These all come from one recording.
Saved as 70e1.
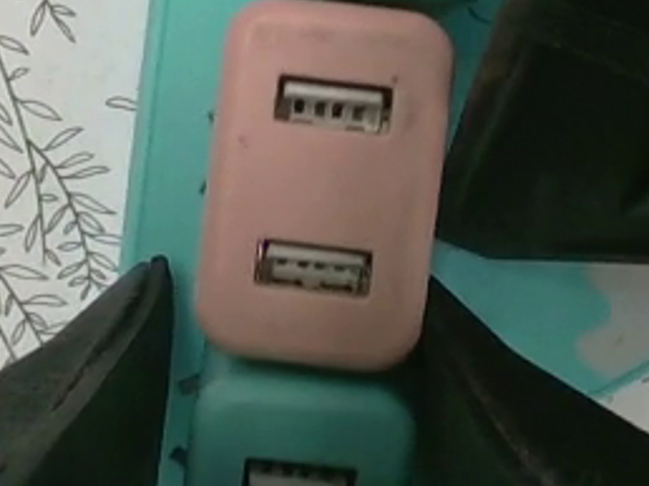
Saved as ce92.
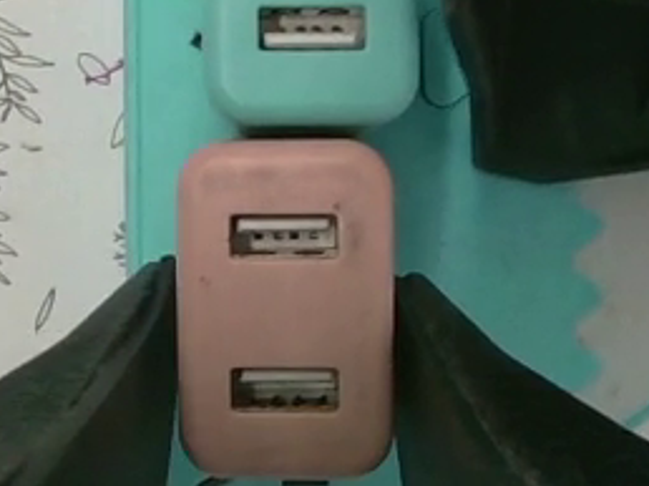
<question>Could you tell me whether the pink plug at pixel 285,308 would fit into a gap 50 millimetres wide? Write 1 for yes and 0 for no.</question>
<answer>1</answer>
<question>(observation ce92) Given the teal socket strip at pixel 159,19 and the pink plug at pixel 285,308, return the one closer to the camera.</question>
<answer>pink plug</answer>
